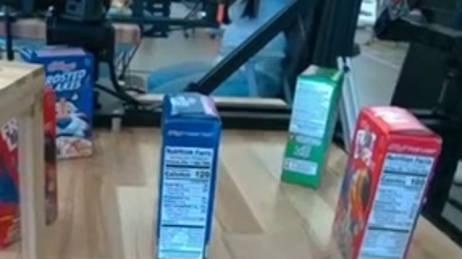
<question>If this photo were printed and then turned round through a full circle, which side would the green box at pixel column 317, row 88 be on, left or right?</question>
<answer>right</answer>
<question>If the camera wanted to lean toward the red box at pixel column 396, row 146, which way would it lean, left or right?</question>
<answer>right</answer>
